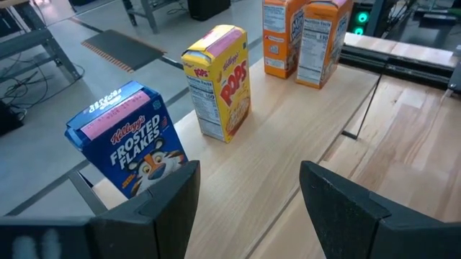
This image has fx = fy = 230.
- Gust hitting the blue cereal box near [122, 133] on its centre-facing side: would it move right or left in the photo?
(A) left (B) right
- A
- If the camera rolled a half turn around its lens axis, which side of the image would the blue cereal box near [122, 133] be on, left or right?
(A) left (B) right
- B
